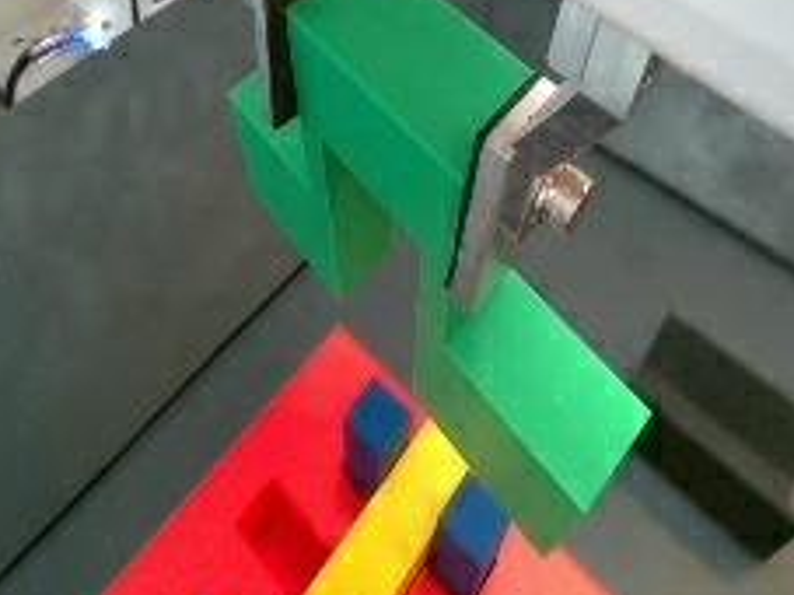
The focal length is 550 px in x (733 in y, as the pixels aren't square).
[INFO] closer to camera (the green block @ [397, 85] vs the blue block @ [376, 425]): The green block.
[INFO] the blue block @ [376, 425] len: 2.1 in.
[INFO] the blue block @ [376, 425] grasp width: 1.4 in.
